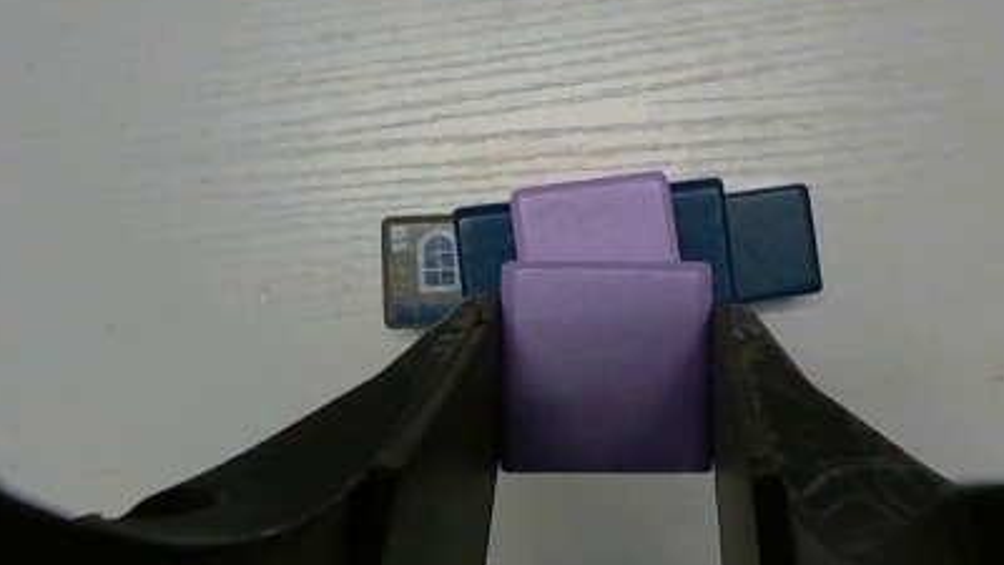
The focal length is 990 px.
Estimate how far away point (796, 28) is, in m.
0.30
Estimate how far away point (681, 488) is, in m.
0.29
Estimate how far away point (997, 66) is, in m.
0.30
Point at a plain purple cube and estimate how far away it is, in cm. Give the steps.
Location: (603, 340)
Edge pixels: (607, 264), (607, 470)
Size in the image = 470 - 264 = 206 px
Real size ≈ 3.0 cm
Depth = focal length * real size / size in the image = 990 * 3.0 / 206 = 14.4 cm
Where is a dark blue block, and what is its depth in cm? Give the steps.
Location: (771, 222)
Edge pixels: (765, 191), (781, 298)
Size in the image = sqrt((781 - 765)^2 + (298 - 191)^2) = 108 px
Real size ≈ 2.9 cm
Depth = focal length * real size / size in the image = 990 * 2.9 / 108 = 26.6 cm
